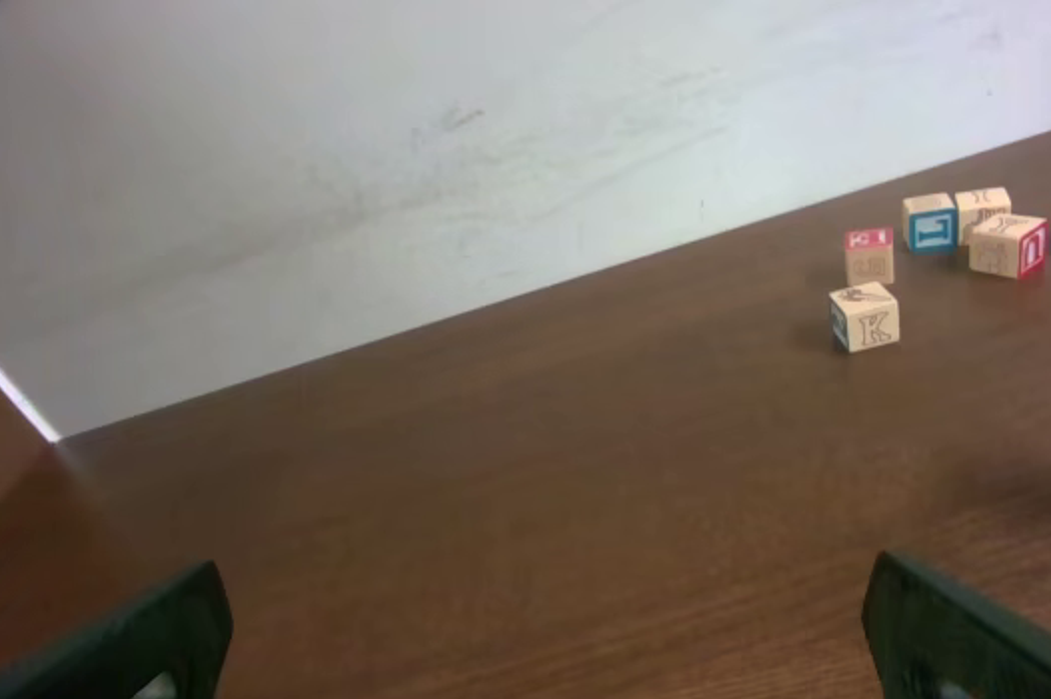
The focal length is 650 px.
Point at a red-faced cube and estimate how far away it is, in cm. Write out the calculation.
Location: (1010, 238)
Edge pixels: (1005, 275), (1010, 214)
Size in the image = sqrt((1010 - 1005)**2 + (275 - 214)**2) = 61 px
True size ~ 4.0 cm
Distance from the camera = focal length * true size / size in the image = 650 * 4.0 / 61 = 42.6 cm
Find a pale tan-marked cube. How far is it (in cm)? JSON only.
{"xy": [982, 202], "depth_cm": 45.0}
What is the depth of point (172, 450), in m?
0.577
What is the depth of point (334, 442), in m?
0.501
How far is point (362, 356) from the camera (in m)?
0.627
